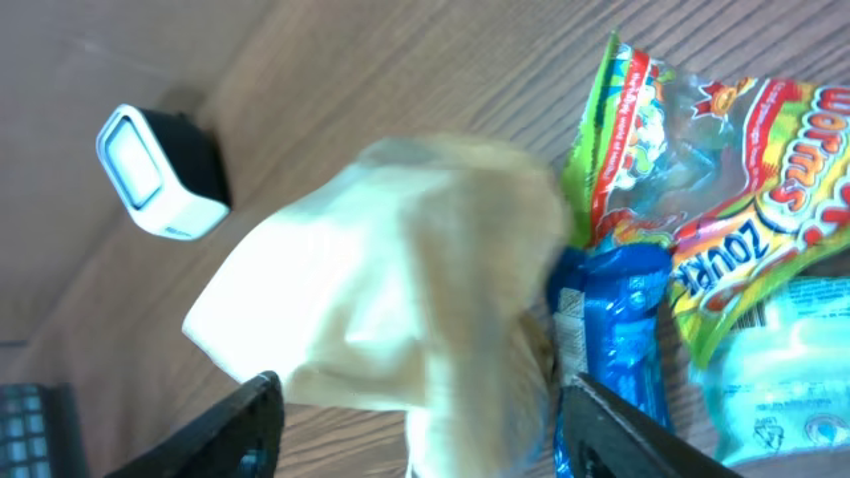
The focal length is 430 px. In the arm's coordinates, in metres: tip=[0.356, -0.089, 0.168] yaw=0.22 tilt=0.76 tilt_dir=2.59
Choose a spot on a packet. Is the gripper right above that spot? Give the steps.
Packet: at (707, 174)
Going straight down, the gripper lands at: (568, 332)
Gap right in the picture ≈ 0.054 m
Gap up in the picture ≈ 0.069 m
Picture right, in the arm's axes = (cos(yaw), sin(yaw)) = (cos(0.22), sin(0.22)) = (0.976, 0.218)
Picture up, in the arm's axes = (-sin(yaw), cos(yaw)) = (-0.218, 0.976)
Move = gap right · picture right + gap up · picture up = 0.054 · (0.976, 0.218) + 0.069 · (-0.218, 0.976) = (0.038, 0.079) m
Target = tip + move = (0.356, -0.089) + (0.038, 0.079) = (0.394, -0.010) m
Distance to move = √(0.038² + 0.079²) = 0.088 m
Lined up (within 0.02 m)? 0.088 ≥ 0.02, so no
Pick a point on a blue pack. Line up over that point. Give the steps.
Blue pack: at (606, 286)
Going straight down, the gripper lands at: (568, 332)
Gap right in the picture ≈ 0.017 m
Gap up in the picture ≈ 0.021 m
Picture right, in the arm's axes = (cos(yaw), sin(yaw)) = (cos(0.22), sin(0.22)) = (0.976, 0.218)
Picture up, in the arm's axes = (-sin(yaw), cos(yaw)) = (-0.218, 0.976)
Move = gap right · picture right + gap up · picture up = 0.017 · (0.976, 0.218) + 0.021 · (-0.218, 0.976) = (0.012, 0.024) m
Target = tip + move = (0.356, -0.089) + (0.012, 0.024) = (0.368, -0.065) m
Distance to move = √(0.012² + 0.024²) = 0.027 m
Lined up already (within 0.02 m)? 0.027 ≥ 0.02, so no
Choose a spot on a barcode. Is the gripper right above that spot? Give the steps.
Barcode: at (751, 320)
Going straight down, the gripper lands at: (568, 332)
Gap right in the picture ≈ 0.067 m
Gap up in the picture ≈ 0.008 m
Picture right, in the arm's axes = (cos(yaw), sin(yaw)) = (cos(0.22), sin(0.22)) = (0.976, 0.218)
Picture up, in the arm's axes = (-sin(yaw), cos(yaw)) = (-0.218, 0.976)
Move = gap right · picture right + gap up · picture up = 0.067 · (0.976, 0.218) + 0.008 · (-0.218, 0.976) = (0.064, 0.022) m
Target = tip + move = (0.356, -0.089) + (0.064, 0.022) = (0.420, -0.067) m
Distance to move = √(0.064² + 0.022²) = 0.068 m
Lined up (within 0.02 m)? 0.068 ≥ 0.02, so no
